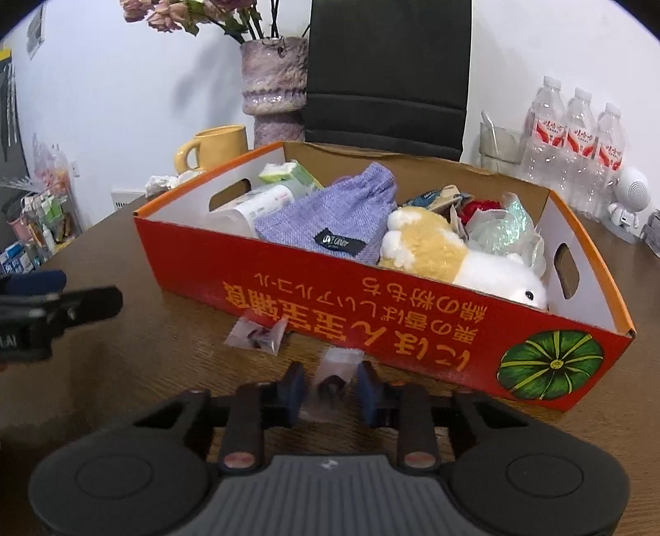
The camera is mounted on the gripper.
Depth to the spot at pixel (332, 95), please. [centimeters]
about 41.2 centimeters
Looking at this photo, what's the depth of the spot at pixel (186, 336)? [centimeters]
about 19.7 centimeters
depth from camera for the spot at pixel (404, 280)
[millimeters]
about 132 millimeters
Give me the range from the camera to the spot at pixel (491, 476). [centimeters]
about 4.6 centimeters
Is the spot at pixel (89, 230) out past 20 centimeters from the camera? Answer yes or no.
yes
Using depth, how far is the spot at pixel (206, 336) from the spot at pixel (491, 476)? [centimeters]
about 19.1 centimeters
